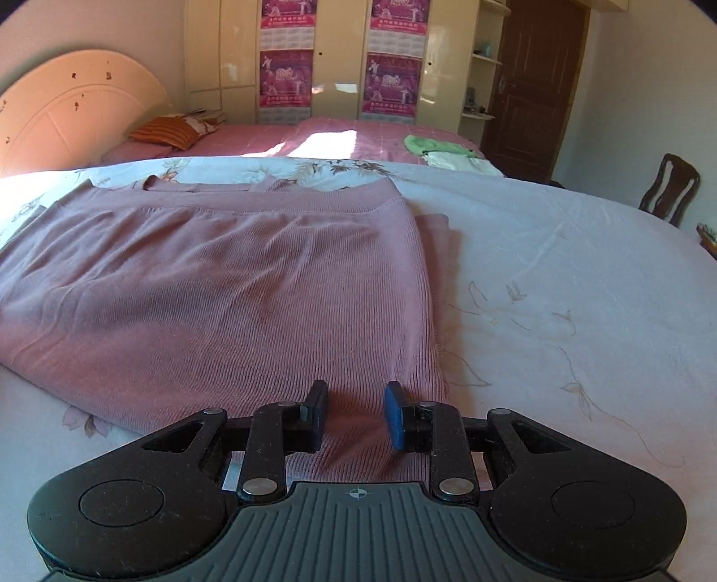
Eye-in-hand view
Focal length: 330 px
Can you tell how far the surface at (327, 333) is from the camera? 19.4 cm.
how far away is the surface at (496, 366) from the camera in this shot 18.5 cm.
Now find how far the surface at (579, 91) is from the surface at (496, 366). 340.9 cm.
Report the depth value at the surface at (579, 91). 208.6 cm.
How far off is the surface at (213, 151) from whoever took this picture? 136.6 cm.
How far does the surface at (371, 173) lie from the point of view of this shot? 36.7 cm.
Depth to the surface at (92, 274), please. 20.6 cm.
